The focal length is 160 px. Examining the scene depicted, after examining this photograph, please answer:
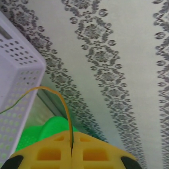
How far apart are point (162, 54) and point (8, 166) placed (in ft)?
0.976

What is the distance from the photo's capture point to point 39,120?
0.443 meters

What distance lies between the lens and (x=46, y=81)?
0.452 m

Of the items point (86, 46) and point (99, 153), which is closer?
point (99, 153)

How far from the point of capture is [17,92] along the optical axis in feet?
1.092

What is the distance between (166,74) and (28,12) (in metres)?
0.294

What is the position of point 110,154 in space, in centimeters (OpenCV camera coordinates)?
(1.1, 2.9, 6.7)

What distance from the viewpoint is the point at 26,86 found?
0.332m

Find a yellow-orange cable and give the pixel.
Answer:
[69, 121]

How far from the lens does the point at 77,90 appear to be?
0.445m

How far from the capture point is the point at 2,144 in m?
0.278

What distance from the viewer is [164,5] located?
0.228 metres

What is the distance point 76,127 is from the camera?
0.647 m

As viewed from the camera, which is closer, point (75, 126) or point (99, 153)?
point (99, 153)

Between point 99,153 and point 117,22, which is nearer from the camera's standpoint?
point 99,153

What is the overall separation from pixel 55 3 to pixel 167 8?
0.575 feet

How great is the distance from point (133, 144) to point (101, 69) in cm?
39.4

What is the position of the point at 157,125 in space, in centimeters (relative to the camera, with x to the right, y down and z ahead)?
(20.8, 11.7, 46.7)
